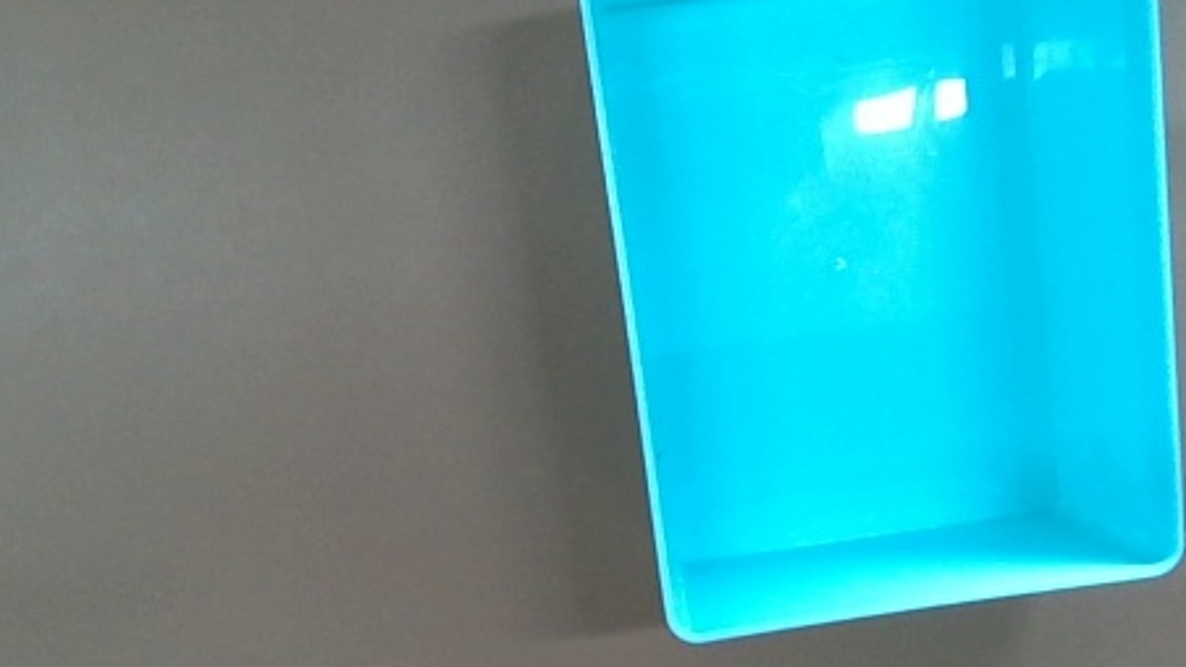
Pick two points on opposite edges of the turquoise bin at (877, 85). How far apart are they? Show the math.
True size ~ 25.3 cm
Opposite edges: (621, 275), (1167, 199)
Size in the image = sqrt((1167 - 621)**2 + (275 - 199)**2) = 551 px
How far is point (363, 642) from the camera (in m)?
0.58
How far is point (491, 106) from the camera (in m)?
0.53
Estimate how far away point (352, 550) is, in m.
0.57
